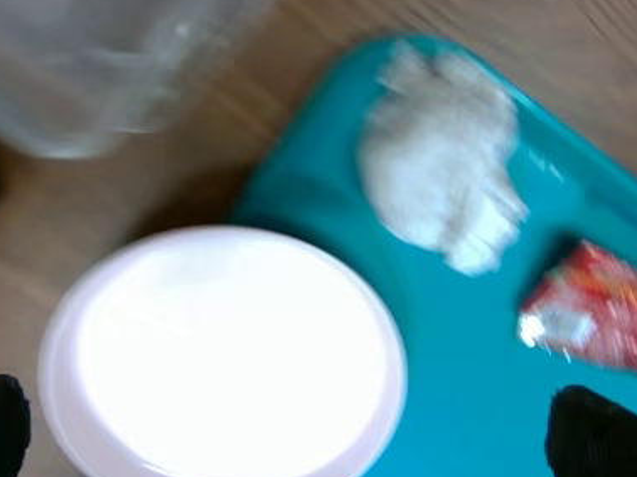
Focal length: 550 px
With pixel x increasing to the right, is the image centre's x minus the red wrapper's x-coordinate negative or positive? negative
Suppose the picture is rotated 360 degrees. Which side of the gripper would the red wrapper then be on, left or right? right
